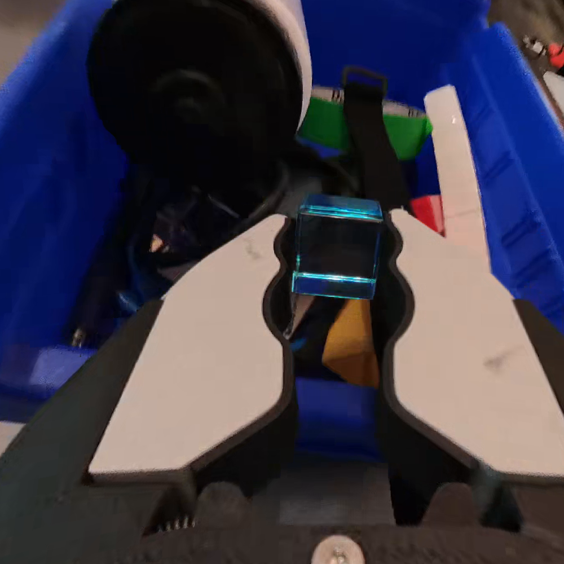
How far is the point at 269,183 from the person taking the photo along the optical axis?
165 millimetres

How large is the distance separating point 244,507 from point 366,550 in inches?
0.66

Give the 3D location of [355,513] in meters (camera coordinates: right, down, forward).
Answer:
(0.031, 0.091, 0.187)

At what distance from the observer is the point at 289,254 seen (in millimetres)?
125

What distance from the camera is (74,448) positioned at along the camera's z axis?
0.237ft

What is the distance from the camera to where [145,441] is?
2.82 inches

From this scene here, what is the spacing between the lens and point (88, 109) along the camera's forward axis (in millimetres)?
159

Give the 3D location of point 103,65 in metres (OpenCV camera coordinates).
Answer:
(-0.050, -0.063, 0.133)

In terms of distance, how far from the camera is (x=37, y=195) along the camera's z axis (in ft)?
0.44

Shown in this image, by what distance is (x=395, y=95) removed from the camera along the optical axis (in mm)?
347

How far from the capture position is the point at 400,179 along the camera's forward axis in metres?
0.20

